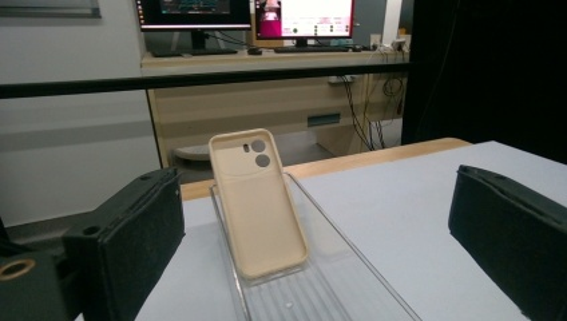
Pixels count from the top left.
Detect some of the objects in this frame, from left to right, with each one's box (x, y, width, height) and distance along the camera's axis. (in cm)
computer monitor: [135, 0, 116, 48], 161.2 cm
black keyboard: [151, 48, 87, 10], 158.4 cm
beige phone case: [209, 130, 99, 148], 32.0 cm
clear plastic tray: [211, 174, 209, 147], 29.6 cm
computer monitor: [254, 0, 100, 47], 177.6 cm
black keyboard: [274, 45, 75, 9], 176.6 cm

